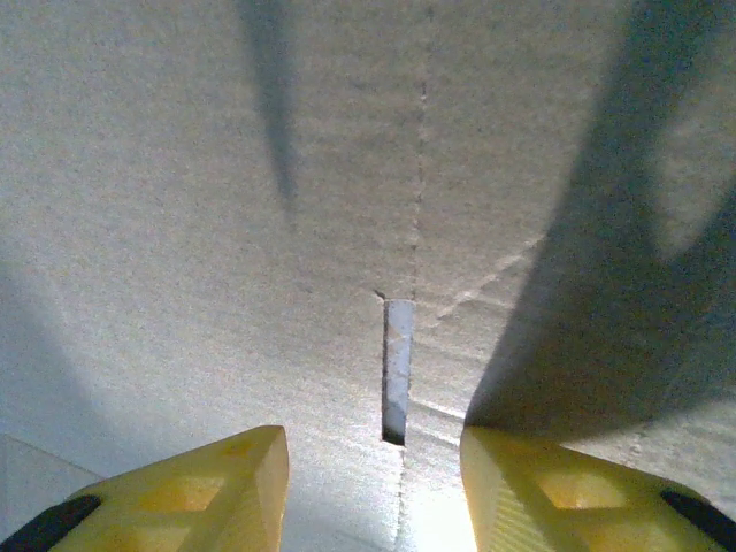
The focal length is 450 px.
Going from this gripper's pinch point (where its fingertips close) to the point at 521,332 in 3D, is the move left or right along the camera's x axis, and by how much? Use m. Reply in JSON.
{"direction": "right", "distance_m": 0.024}

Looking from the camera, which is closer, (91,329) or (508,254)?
(508,254)

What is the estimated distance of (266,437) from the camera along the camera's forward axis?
0.083 m

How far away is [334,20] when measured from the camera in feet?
0.197

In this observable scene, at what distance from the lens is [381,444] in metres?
0.107

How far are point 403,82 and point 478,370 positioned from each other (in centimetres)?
5.1

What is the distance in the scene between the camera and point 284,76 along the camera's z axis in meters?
0.067

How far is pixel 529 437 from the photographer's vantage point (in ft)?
0.272

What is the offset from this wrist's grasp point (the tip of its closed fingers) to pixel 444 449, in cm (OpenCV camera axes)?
(1.5, 0.2, 0.5)

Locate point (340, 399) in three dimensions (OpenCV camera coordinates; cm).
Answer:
(-0.7, 2.7, 10.4)

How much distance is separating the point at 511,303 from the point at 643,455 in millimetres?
37

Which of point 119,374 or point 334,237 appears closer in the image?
point 334,237

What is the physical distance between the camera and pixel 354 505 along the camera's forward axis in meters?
0.128

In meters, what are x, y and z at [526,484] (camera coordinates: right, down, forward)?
(0.023, 0.030, 0.066)

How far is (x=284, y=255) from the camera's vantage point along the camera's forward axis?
0.286ft

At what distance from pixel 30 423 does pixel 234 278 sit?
0.656 feet

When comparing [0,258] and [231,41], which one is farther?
[0,258]

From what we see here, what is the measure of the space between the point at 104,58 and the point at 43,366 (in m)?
0.141

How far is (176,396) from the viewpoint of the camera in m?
0.138

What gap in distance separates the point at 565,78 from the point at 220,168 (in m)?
0.058

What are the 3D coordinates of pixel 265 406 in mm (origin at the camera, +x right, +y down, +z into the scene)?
(-28, 33, 119)

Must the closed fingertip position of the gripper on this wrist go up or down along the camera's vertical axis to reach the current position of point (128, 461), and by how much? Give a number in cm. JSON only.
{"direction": "down", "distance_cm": 4.3}

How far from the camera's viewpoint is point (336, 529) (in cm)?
14.1

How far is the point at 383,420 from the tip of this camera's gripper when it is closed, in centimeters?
0.9

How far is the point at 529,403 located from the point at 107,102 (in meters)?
0.097
